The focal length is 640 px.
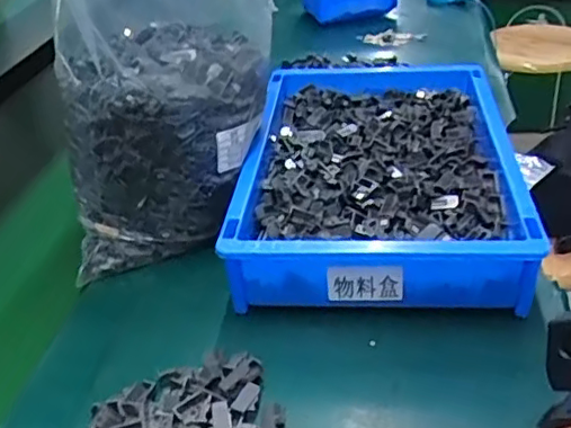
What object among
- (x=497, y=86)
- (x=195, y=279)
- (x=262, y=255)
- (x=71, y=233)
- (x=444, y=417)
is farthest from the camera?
(x=497, y=86)

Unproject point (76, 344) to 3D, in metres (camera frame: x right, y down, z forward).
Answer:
(-0.148, 0.092, 0.462)

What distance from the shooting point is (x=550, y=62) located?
158.3 centimetres

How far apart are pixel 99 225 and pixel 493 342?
1.012 ft

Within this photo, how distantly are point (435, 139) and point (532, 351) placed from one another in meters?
0.219

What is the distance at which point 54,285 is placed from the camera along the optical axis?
1.853ft

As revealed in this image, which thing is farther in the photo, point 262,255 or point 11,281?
point 11,281

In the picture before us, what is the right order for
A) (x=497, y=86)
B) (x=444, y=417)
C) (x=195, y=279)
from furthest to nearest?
(x=497, y=86)
(x=195, y=279)
(x=444, y=417)

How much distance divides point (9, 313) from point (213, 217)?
0.716ft

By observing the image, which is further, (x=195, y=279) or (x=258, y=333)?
(x=195, y=279)

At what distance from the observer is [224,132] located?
46.9cm

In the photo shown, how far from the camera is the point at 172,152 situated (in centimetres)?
45.3

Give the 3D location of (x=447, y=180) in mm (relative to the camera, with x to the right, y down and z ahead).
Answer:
(127, -26, 501)

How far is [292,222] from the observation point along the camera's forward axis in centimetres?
48.4

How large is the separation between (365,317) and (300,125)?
0.783ft

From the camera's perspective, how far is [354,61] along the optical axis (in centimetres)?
84.4

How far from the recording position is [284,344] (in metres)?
0.427

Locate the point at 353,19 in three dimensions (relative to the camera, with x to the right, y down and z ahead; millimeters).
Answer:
(107, -306, 1012)

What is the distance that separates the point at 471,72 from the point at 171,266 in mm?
343

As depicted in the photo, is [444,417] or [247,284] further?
[247,284]

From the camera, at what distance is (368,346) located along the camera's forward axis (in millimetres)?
430

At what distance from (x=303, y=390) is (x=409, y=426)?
0.067m

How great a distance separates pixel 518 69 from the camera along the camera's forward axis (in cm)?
162.6
